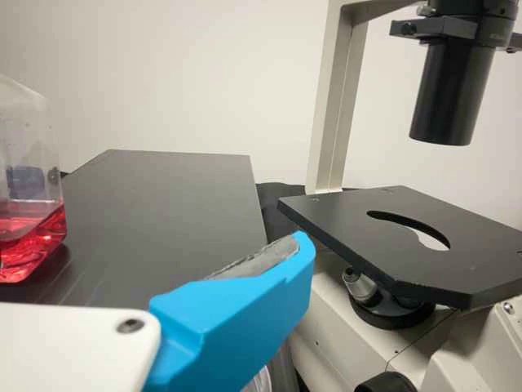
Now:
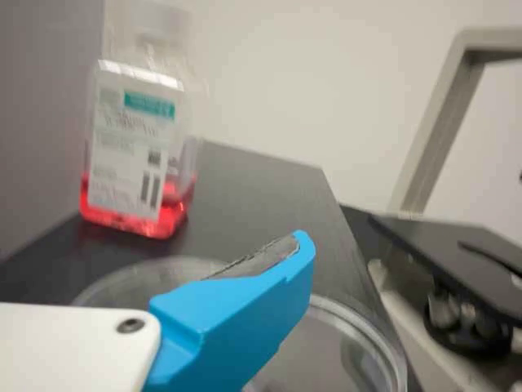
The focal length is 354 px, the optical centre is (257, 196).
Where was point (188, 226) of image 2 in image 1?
[62, 258]
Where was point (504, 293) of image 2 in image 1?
[404, 261]
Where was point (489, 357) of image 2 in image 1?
[413, 323]
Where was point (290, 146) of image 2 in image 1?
[225, 135]
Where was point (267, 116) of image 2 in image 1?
[194, 108]
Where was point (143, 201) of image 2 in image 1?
out of view
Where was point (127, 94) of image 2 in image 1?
out of view
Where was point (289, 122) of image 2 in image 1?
[217, 111]
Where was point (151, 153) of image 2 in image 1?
out of view
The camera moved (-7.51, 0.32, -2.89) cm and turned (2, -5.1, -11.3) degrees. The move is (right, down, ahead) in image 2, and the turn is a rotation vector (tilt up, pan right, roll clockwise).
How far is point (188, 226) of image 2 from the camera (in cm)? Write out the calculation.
Match in image 1: (62, 258)
Lens distortion: small
With the camera's turn undone = (62, 258) rotated by (-2, 5.1, 11.3) degrees = (91, 233)
Parallax in x = 91 − 188 = -97 px
Pixels from centre = 91 − 257 = -166 px
Depth = (focal length × move right − pixels from centre × move ahead) ÷ parallax = (354 × (-7.51) − (-166) × (-2.89)) ÷ (-97) = (-2658.54 − 479.74) ÷ (-97) = -3138.28 ÷ (-97) = 32.4 cm
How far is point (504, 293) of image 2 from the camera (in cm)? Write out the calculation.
Match in image 1: (404, 261)
Lens distortion: small
With the camera's turn undone = (404, 261) rotated by (-2, 5.1, 11.3) degrees = (426, 309)
Parallax in x = 426 − 504 = -78 px
Pixels from centre = 426 − 257 = 169 px
Depth = (focal length × move right − pixels from centre × move ahead) ÷ parallax = (354 × (-7.51) − 169 × (-2.89)) ÷ (-78) = (-2658.54 − (-488.41)) ÷ (-78) = -2170.13 ÷ (-78) = 27.8 cm
